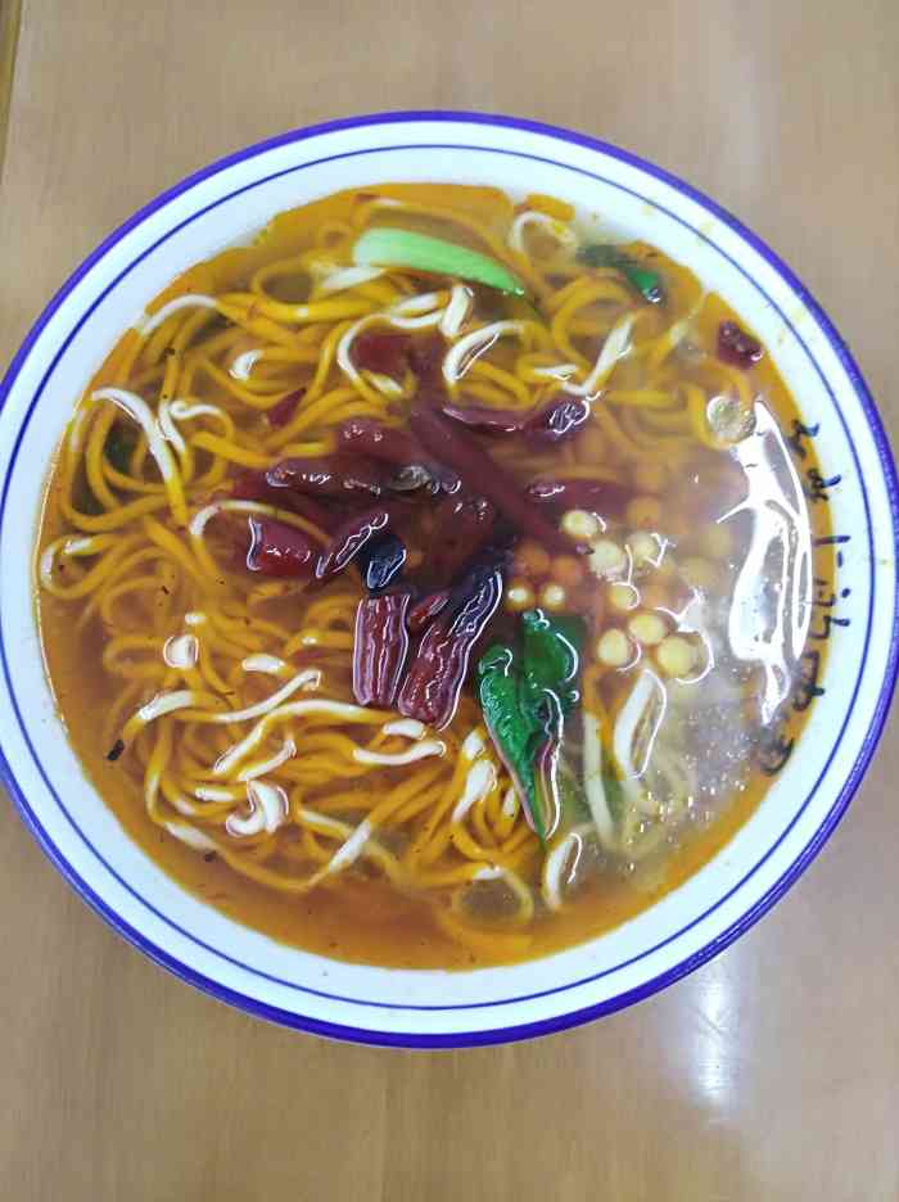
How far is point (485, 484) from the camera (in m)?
0.237
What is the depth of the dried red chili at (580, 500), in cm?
24.0
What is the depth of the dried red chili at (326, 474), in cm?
24.0
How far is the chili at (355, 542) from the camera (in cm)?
23.7
